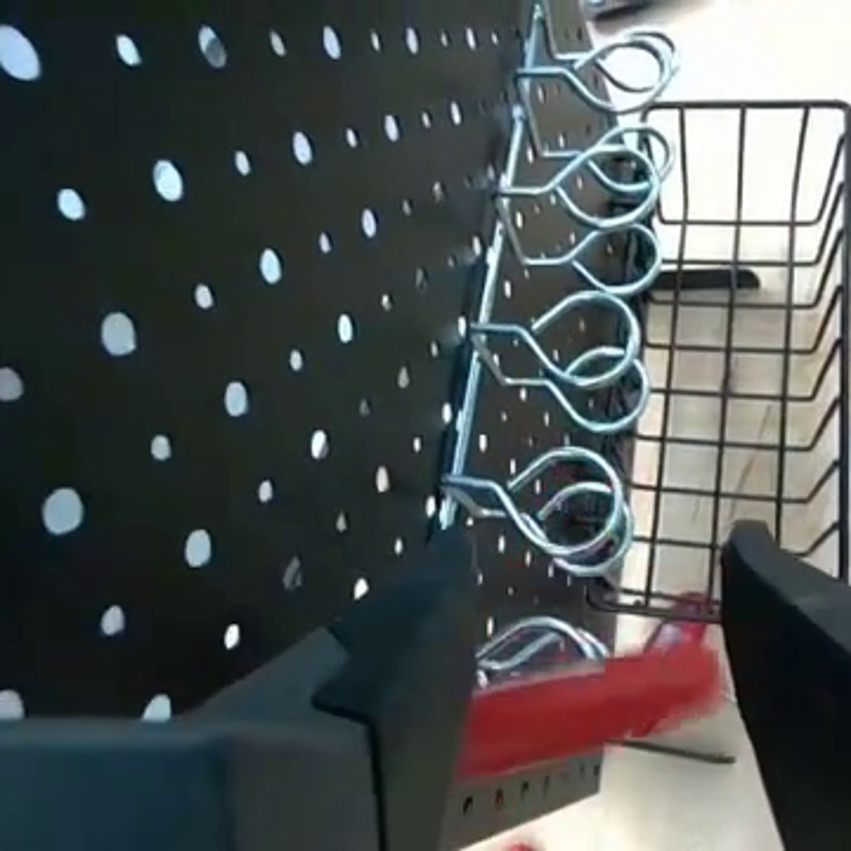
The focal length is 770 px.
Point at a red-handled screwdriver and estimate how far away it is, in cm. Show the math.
Pixel: (589, 686)
Endpoints: (575, 673), (597, 745)
Size in pixels = √((597 - 575)² + (745 - 673)²) = 75 px
Real size ≈ 1.3 cm
Depth = focal length × real size / size in pixels = 770 × 1.3 / 75 = 13.3 cm
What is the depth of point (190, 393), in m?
0.118
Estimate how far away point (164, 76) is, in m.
0.112
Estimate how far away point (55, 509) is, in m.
0.097
